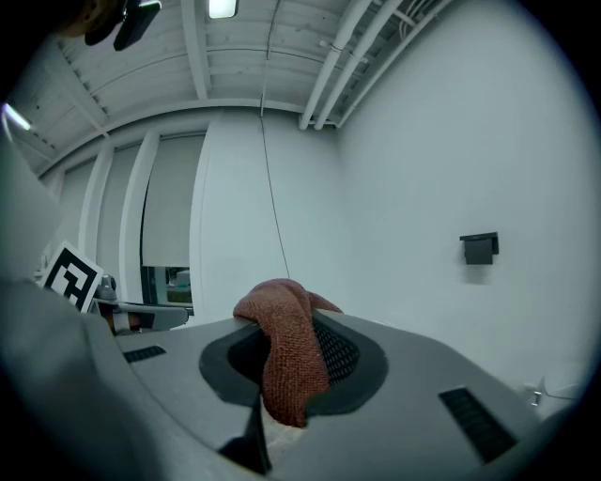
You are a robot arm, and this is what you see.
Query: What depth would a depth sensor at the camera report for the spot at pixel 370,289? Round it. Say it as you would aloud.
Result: forty-seven inches
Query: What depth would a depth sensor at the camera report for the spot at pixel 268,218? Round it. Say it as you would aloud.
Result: fifty-one inches
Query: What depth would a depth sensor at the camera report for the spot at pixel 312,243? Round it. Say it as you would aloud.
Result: fifty-four inches
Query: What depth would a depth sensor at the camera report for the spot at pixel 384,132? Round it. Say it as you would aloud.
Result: thirty-seven inches
